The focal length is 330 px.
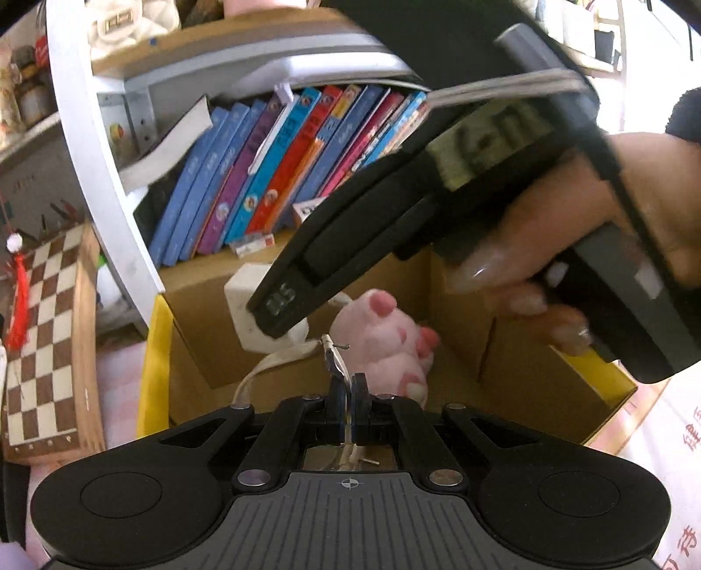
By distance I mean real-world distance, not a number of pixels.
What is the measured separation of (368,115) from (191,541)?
45.7cm

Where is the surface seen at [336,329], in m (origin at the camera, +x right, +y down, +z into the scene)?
(-0.012, 0.021, 0.249)

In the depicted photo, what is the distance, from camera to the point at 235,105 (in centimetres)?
32.8

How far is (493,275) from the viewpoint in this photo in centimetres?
8.8

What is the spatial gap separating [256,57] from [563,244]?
0.537m

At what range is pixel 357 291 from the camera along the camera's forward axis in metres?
0.276

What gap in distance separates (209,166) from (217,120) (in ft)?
0.196

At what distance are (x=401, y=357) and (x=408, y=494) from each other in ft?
0.560

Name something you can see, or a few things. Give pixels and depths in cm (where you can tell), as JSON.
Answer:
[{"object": "box", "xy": [197, 333], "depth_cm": 24.4}, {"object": "thin metal clip", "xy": [333, 357]}, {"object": "pink plush paw", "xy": [386, 338], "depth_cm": 22.9}]

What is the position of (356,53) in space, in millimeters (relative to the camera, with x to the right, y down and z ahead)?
(5, -232, 241)

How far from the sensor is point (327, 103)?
364mm

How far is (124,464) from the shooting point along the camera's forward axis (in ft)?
0.177

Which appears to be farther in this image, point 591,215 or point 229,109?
point 229,109

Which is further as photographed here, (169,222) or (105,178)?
(169,222)

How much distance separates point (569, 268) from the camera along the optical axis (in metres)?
0.085

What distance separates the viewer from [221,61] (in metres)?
0.314

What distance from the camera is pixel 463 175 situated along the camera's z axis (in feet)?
0.224
